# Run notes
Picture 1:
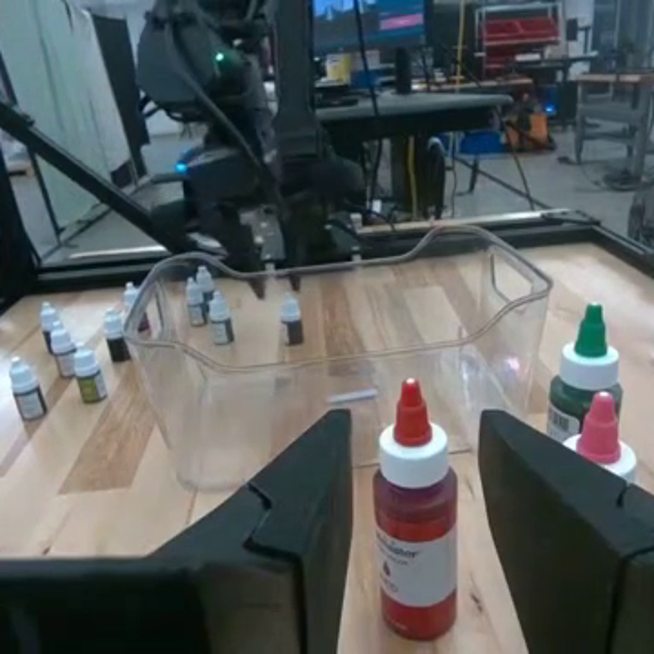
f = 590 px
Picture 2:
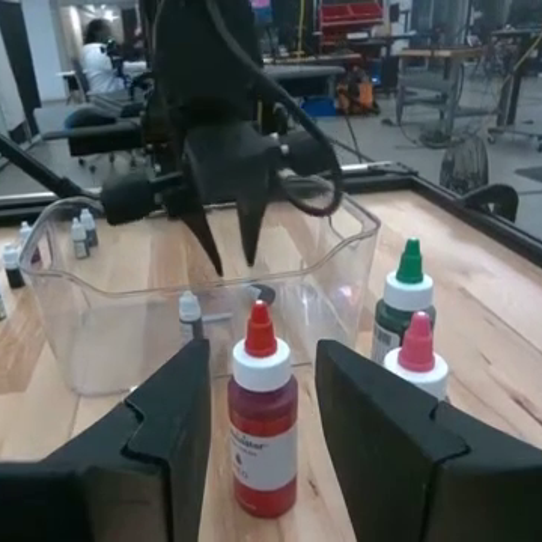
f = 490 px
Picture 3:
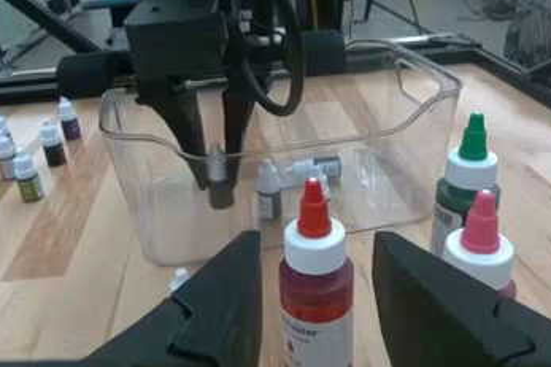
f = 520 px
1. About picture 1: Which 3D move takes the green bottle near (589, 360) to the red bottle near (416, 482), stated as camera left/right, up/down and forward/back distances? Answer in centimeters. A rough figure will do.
left 9 centimetres, down 4 centimetres, back 6 centimetres
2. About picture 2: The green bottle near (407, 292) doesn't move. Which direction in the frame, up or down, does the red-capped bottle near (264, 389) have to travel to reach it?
up
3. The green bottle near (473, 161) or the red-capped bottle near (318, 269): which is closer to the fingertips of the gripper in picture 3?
the red-capped bottle
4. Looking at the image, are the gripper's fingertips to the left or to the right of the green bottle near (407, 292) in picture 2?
left
